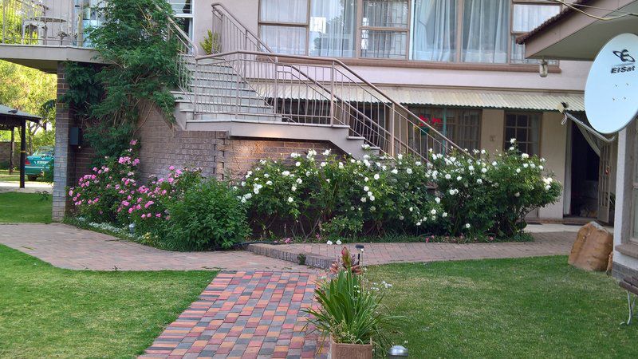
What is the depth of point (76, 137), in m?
14.195
